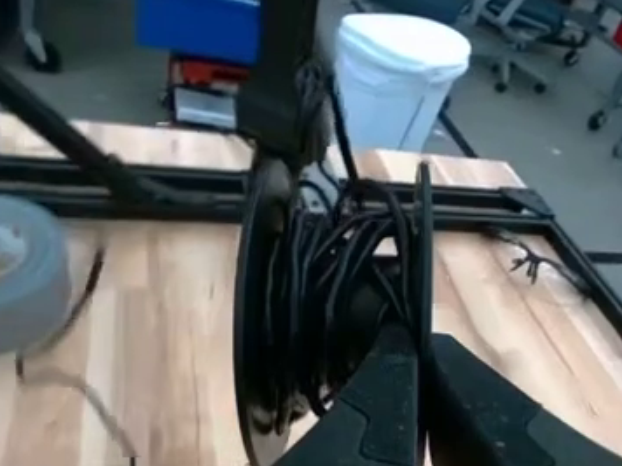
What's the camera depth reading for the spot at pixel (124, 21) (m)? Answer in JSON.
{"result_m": 2.83}
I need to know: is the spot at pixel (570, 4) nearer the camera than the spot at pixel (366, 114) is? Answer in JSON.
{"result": false}
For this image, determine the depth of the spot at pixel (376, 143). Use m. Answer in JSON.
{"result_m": 1.88}
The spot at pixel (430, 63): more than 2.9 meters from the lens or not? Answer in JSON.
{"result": false}
